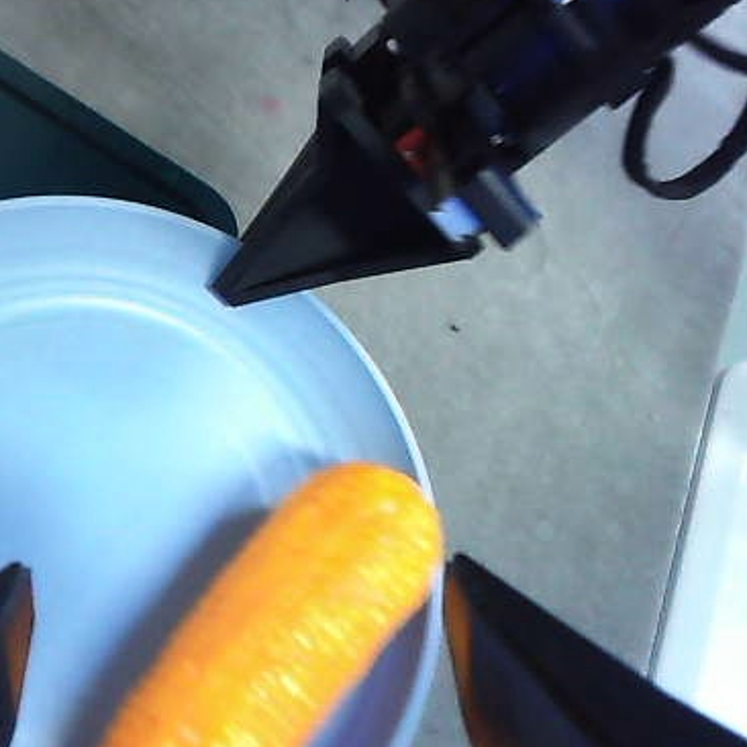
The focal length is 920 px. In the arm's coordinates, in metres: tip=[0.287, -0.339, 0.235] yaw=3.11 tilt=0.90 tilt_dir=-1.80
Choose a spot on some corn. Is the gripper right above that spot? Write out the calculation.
Corn: at (258, 670)
Spot straight below the gripper: (118, 734)
Gap right in the image ≈ 0.034 m
Gap up in the image ≈ 0.015 m
Image right, in the arm's axes = (cos(yaw), sin(yaw)) = (cos(3.11), sin(3.11)) = (-1.000, 0.032)
Image up, in the arm's axes = (-sin(yaw), cos(yaw)) = (-0.032, -1.000)
Move = gap right · image right + gap up · image up = 0.034 · (-1.000, 0.032) + 0.015 · (-0.032, -1.000) = (-0.034, -0.014) m
Goal = tip + move = (0.287, -0.339) + (-0.034, -0.014) = (0.253, -0.353) m
Distance to move = √((-0.034)² + (-0.014)²) = 0.037 m
Lined up (within 0.02 m)? 0.037 ≥ 0.02, so no
